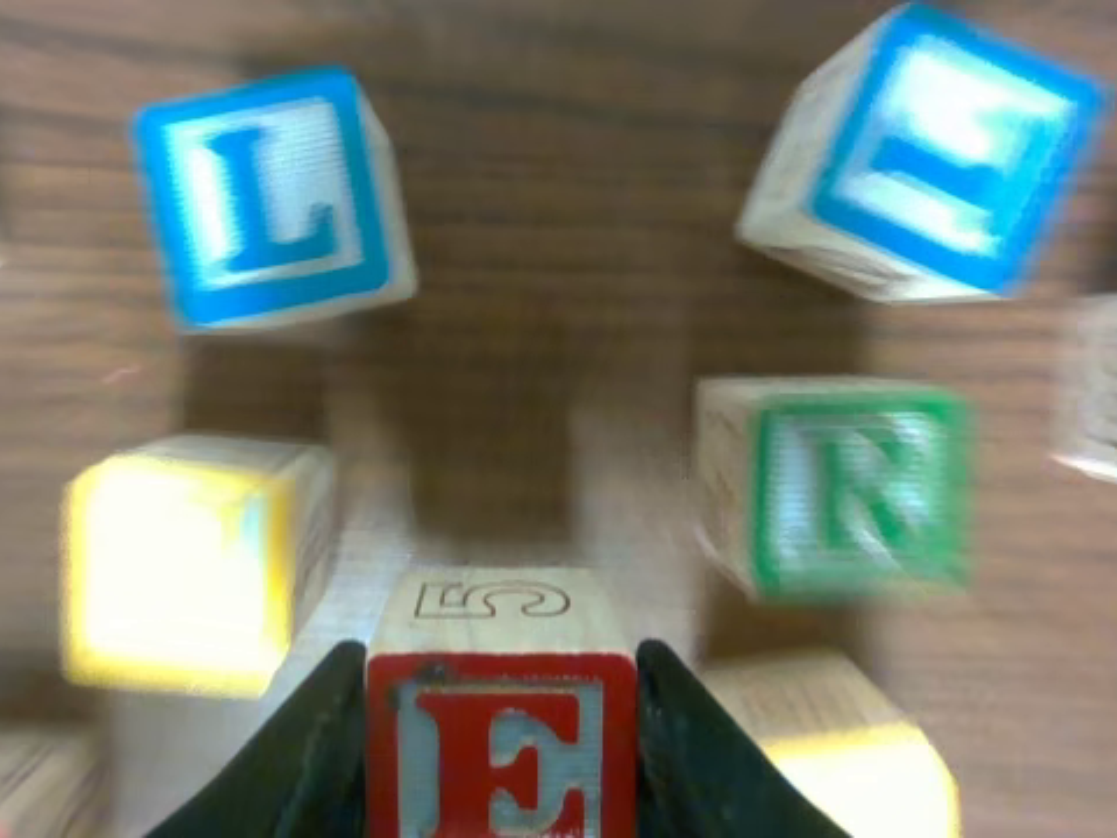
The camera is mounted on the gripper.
The blue-framed block near [266, 166] less wide than 6 centimetres?
yes
dist the yellow block near [198, 513] to the blue-framed block near [266, 166]? Roughly is fine.
It's about 5 centimetres.
